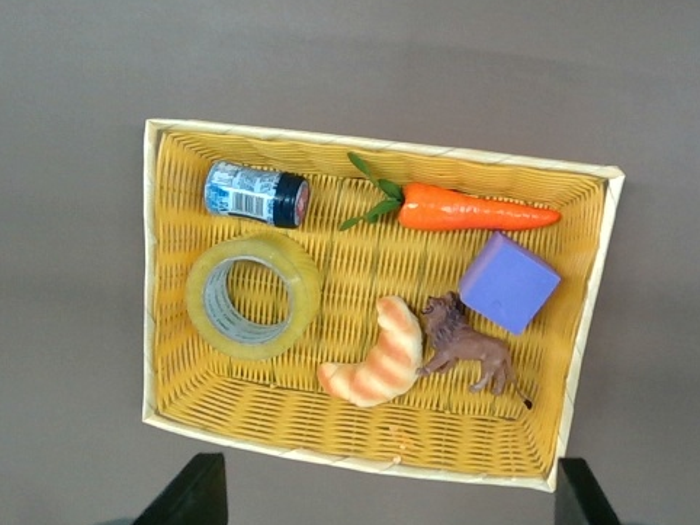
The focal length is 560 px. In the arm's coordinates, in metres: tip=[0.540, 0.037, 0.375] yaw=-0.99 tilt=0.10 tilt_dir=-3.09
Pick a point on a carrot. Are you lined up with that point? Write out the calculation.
Carrot: at (424, 205)
Where the gripper would land: (437, 250)
Gap right in the picture ≈ -0.009 m
Gap up in the picture ≈ 0.045 m
Picture right, in the arm's axes = (cos(yaw), sin(yaw)) = (cos(-0.99), sin(-0.99)) = (0.549, -0.836)
Picture up, in the arm's axes = (-sin(yaw), cos(yaw)) = (0.836, 0.549)
Move = gap right × picture right + gap up × picture up = -0.009 × (0.549, -0.836) + 0.045 × (0.836, 0.549) = (0.033, 0.032) m
Goal = tip + move = (0.540, 0.037) + (0.033, 0.032) = (0.573, 0.069) m
Distance to move = √(0.033² + 0.032²) = 0.046 m
Lined up (within 0.02 m)? 0.046 ≥ 0.02, so no
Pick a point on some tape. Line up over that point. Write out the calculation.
Tape: at (237, 336)
Where the gripper would land: (437, 250)
Gap right in the picture ≈ -0.184 m
Gap up in the picture ≈ -0.075 m
Picture right, in the arm's axes = (cos(yaw), sin(yaw)) = (cos(-0.99), sin(-0.99)) = (0.549, -0.836)
Picture up, in the arm's axes = (-sin(yaw), cos(yaw)) = (0.836, 0.549)
Move = gap right × picture right + gap up × picture up = -0.184 × (0.549, -0.836) + (-0.075) × (0.836, 0.549) = (-0.164, 0.113) m
Goal = tip + move = (0.540, 0.037) + (-0.164, 0.113) = (0.376, 0.150) m
Distance to move = √((-0.164)² + 0.113²) = 0.199 m
Already lined up (within 0.02 m)? 0.199 ≥ 0.02, so no
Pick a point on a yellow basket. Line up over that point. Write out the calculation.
Yellow basket: at (440, 431)
Where the gripper would land: (437, 250)
Gap right in the picture ≈ 0.003 m
Gap up in the picture ≈ -0.173 m
Picture right, in the arm's axes = (cos(yaw), sin(yaw)) = (cos(-0.99), sin(-0.99)) = (0.549, -0.836)
Picture up, in the arm's axes = (-sin(yaw), cos(yaw)) = (0.836, 0.549)
Move = gap right × picture right + gap up × picture up = 0.003 × (0.549, -0.836) + (-0.173) × (0.836, 0.549) = (-0.143, -0.097) m
Goal = tip + move = (0.540, 0.037) + (-0.143, -0.097) = (0.397, -0.060) m
Distance to move = √((-0.143)² + (-0.097)²) = 0.173 m
Already lined up (within 0.02 m)? 0.173 ≥ 0.02, so no
